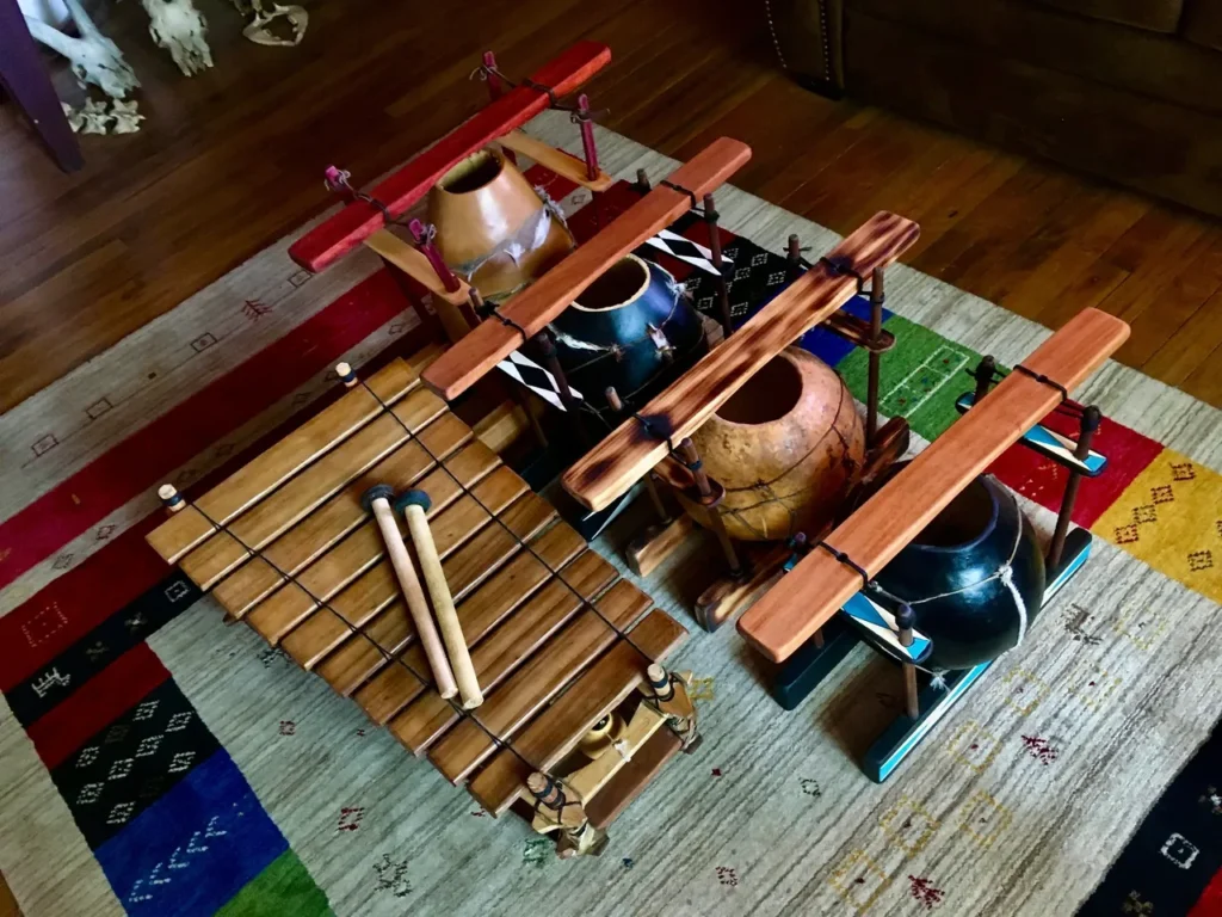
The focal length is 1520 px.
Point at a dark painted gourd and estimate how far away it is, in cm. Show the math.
Position in the image: (970, 577)
Edges: (949, 668), (995, 481)
Size in the image = sqrt((995 - 949)^2 + (668 - 481)^2) = 193 px
Physical size: about 21.0 cm
Distance from the camera = focal length * physical size / size in the image = 1520 * 21.0 / 193 = 165.4 cm
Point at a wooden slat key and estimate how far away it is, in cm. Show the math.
Position in the image: (929, 486)
Edges: (753, 644), (1112, 317)
Size in the image = sqrt((1112 - 753)^2 + (644 - 317)^2) = 486 px
Physical size: about 49.8 cm
Distance from the camera = focal length * physical size / size in the image = 1520 * 49.8 / 486 = 155.8 cm
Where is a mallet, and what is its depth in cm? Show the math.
Position in the image: (439, 594)
Edges: (409, 491), (473, 708)
Size in the image = sqrt((473 - 409)^2 + (708 - 491)^2) = 226 px
Physical size: about 26.0 cm
Distance from the camera = focal length * physical size / size in the image = 1520 * 26.0 / 226 = 174.9 cm
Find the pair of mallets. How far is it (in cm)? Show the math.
Position in the image: (434, 588)
Edges: (386, 485), (468, 709)
Size in the image = sqrt((468 - 386)^2 + (709 - 485)^2) = 239 px
Physical size: about 27.6 cm
Distance from the camera = focal length * physical size / size in the image = 1520 * 27.6 / 239 = 175.5 cm
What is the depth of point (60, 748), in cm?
202.0
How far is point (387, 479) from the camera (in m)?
1.88
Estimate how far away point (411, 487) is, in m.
1.86
